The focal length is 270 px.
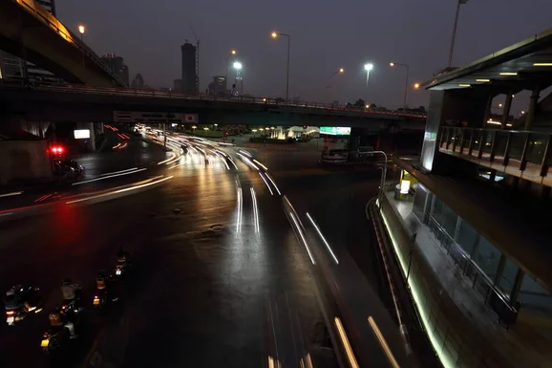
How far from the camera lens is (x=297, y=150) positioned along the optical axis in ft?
196

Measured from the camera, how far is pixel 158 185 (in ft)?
87.5

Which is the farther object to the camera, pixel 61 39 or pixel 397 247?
pixel 61 39

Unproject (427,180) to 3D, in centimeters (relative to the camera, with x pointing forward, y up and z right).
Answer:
(1524, 22, 857)

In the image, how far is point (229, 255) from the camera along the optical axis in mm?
13786

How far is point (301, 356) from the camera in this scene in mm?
7954

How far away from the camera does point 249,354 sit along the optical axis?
26.2 ft

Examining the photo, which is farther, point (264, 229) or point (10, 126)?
point (10, 126)

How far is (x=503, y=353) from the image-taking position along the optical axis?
22.1 feet

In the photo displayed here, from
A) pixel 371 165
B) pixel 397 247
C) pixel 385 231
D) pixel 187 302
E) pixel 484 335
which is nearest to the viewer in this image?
pixel 484 335

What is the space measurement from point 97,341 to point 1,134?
25.4 metres

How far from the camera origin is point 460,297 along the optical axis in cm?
927

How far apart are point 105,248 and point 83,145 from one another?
4079 cm

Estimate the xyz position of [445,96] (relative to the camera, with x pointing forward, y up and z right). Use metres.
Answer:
(16.14, 5.26, 10.14)

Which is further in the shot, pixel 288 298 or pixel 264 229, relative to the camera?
pixel 264 229

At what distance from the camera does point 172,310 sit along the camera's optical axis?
9.71 m

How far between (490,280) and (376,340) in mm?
4632

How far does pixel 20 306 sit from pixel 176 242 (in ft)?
22.2

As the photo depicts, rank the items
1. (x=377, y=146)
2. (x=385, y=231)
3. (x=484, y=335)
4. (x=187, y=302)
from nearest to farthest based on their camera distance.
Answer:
(x=484, y=335) → (x=187, y=302) → (x=385, y=231) → (x=377, y=146)

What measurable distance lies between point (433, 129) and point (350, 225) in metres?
7.99

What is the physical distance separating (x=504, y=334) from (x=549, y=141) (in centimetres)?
560

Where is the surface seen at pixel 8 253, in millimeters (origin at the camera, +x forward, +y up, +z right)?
(13194, -3420, -13143)

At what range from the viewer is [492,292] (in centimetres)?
881
